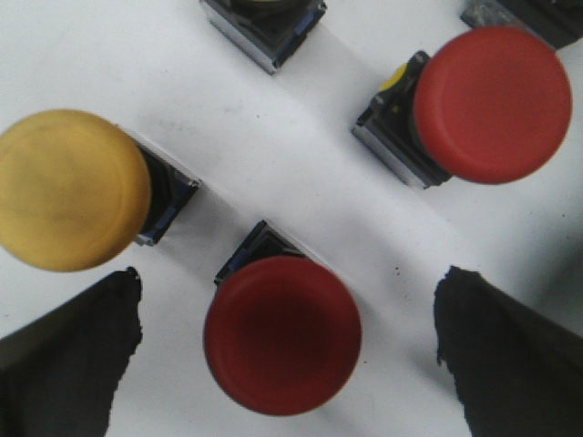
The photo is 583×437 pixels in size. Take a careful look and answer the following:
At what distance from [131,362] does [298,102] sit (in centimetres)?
11.5

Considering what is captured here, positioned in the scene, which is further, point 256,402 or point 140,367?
point 140,367

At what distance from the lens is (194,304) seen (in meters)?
0.18

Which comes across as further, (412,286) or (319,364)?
(412,286)

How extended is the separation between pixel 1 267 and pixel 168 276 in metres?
0.07

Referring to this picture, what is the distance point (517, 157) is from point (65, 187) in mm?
108

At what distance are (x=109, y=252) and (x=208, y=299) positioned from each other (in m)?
0.08

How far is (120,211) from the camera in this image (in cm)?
10.5

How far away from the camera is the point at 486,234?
18.9 cm

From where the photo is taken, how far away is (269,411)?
110 mm

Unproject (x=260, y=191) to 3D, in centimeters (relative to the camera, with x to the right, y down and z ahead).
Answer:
(-1.3, -0.3, 18.2)

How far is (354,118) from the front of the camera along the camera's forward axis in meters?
0.18

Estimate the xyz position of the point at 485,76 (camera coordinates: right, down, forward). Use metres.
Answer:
(0.047, -0.030, 0.110)

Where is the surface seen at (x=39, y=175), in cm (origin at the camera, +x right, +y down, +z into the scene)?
(-5.8, -0.6, 10.4)

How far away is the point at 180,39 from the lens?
0.18 m

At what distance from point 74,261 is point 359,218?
0.11m

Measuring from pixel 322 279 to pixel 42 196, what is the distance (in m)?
0.07

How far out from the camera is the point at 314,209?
18.4cm

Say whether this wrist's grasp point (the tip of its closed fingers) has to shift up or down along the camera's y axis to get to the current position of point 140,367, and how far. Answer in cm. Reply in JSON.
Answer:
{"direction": "down", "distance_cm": 3.5}

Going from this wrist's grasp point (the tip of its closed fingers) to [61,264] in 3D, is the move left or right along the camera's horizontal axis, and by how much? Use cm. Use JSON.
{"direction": "left", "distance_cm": 5.3}

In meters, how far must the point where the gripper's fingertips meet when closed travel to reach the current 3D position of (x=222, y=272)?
0.06

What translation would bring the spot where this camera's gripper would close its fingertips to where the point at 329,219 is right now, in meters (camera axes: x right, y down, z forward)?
(0.016, -0.025, 0.069)

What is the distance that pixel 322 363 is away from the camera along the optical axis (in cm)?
11.0

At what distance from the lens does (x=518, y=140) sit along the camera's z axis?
0.11 meters
